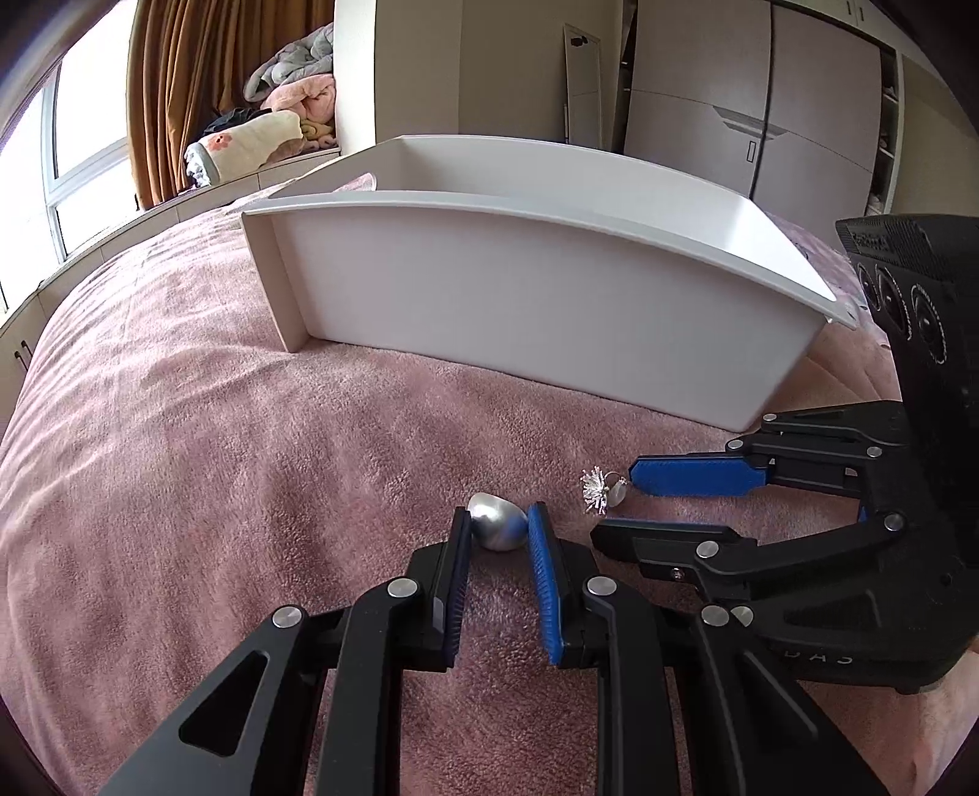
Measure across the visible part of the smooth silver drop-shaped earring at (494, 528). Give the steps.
True span ≈ 1.8 cm
Edges: (489, 550), (502, 498)
Span in the image = √((502 − 489)² + (550 − 498)²) = 54 px
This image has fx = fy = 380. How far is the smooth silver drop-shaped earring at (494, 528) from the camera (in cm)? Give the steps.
Depth = focal length × true span ÷ span in the image = 380 × 1.8 ÷ 54 = 12.7 cm
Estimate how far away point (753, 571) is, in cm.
7.4
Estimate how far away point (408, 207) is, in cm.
13.2
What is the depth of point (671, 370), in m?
0.164
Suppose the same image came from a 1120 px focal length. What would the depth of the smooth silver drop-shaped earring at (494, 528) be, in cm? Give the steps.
Depth = focal length × true span ÷ span in the image = 1120 × 1.8 ÷ 54 = 37.3 cm
